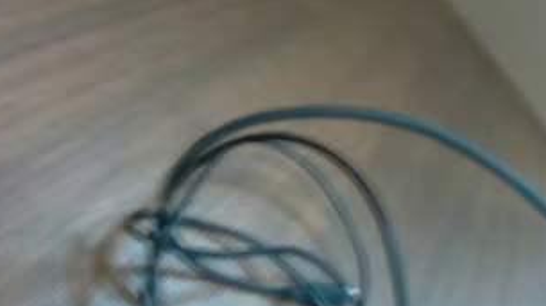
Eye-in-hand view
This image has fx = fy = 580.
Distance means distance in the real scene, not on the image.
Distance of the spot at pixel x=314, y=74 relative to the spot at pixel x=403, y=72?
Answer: ~0.151 meters
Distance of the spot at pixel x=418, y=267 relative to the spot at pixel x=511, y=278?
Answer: ~0.138 meters
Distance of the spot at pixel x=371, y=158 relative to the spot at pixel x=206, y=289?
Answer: ~0.193 meters
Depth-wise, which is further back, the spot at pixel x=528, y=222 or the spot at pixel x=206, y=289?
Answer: the spot at pixel x=528, y=222
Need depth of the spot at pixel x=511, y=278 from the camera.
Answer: ~0.461 meters
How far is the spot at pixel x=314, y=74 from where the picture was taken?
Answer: ~0.420 meters
